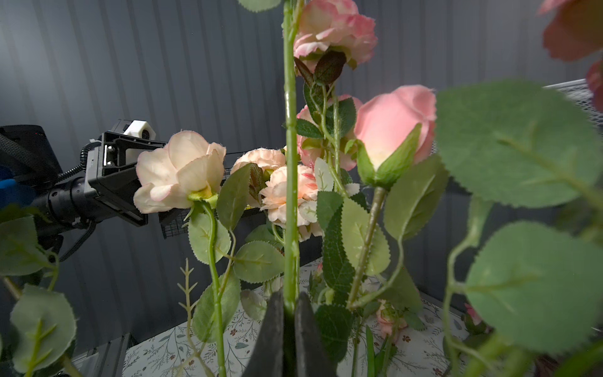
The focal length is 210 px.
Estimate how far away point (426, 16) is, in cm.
49.2
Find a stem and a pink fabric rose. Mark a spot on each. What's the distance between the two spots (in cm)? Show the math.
Stem: at (380, 191), depth ≈ 14.2 cm
Pink fabric rose: at (181, 169), depth ≈ 18.2 cm
Difference across the image ≈ 15.5 cm
Depth difference = 18.2 − 14.2 = 4.0 cm
Distance = √(difference across the image² + depth difference²) = √(15.5² + 4.0²) = 16.0 cm
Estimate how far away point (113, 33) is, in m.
0.517
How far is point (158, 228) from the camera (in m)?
0.605
